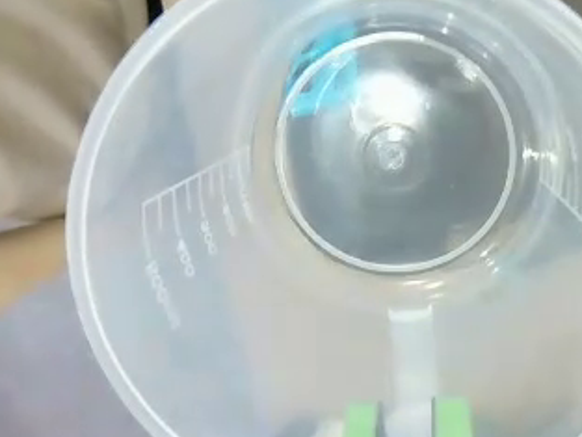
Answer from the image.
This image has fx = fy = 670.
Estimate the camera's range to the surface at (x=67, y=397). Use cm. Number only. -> 197.4
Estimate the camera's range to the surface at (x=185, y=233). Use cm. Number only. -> 13.5
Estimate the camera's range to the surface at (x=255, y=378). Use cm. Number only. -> 13.5
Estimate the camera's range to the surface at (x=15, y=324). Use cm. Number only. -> 197.1
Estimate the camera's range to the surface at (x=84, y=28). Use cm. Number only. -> 54.4
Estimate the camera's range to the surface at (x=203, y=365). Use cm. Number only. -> 12.5
